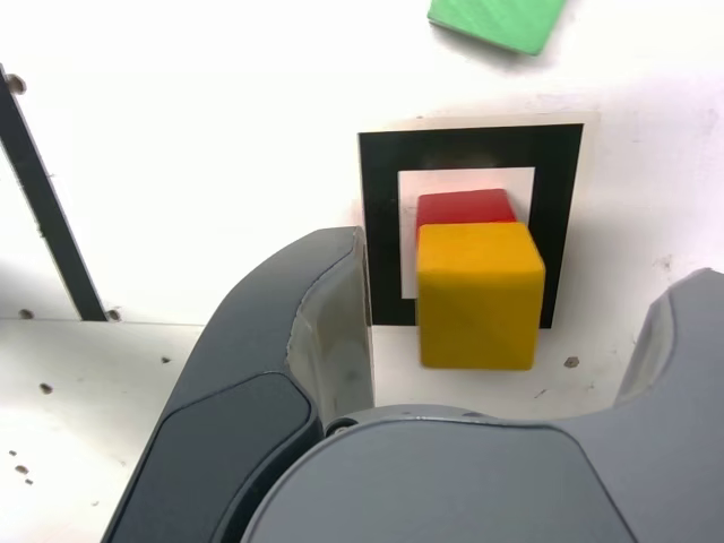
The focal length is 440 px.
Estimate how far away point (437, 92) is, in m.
0.189
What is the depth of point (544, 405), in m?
0.261
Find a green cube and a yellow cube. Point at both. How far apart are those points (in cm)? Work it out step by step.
Green cube: at (497, 19), depth ≈ 14.0 cm
Yellow cube: at (477, 294), depth ≈ 14.6 cm
Difference in the image plane ≈ 8.8 cm
Depth difference = 14.6 - 14.0 = 0.6 cm
Straight-line distance = √(difference in the image plane² + depth difference²) = √(8.8² + 0.6²) = 8.8 cm
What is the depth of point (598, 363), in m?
0.243
